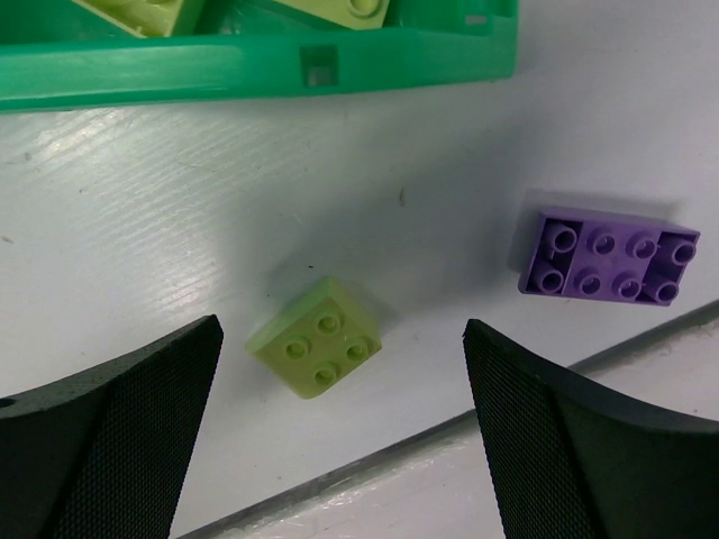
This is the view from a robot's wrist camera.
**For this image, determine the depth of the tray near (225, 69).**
Approx. 76 millimetres.

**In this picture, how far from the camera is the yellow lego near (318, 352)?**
Approx. 169 millimetres.

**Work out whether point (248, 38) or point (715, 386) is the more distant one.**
Point (715, 386).

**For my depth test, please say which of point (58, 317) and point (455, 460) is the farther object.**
Point (455, 460).

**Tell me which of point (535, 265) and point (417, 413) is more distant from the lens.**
Point (417, 413).

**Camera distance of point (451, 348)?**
Approx. 194 millimetres.

